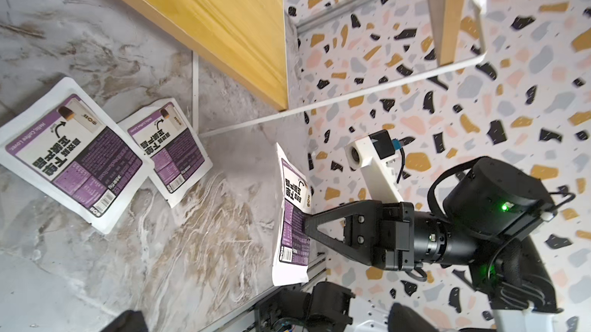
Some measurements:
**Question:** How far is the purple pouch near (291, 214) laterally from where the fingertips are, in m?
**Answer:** It's 0.023 m to the right.

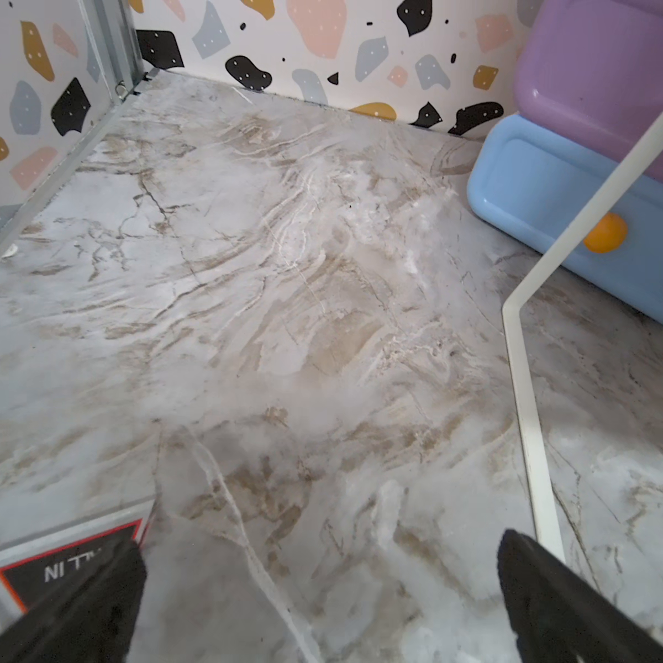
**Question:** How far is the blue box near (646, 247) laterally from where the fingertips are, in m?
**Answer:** It's 0.210 m to the right.

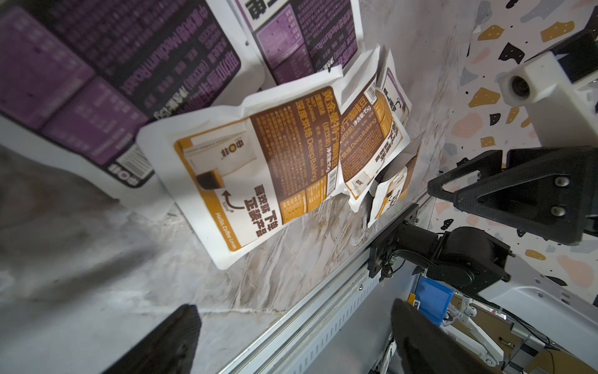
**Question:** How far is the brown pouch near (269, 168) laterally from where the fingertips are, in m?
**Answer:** It's 0.015 m to the left.

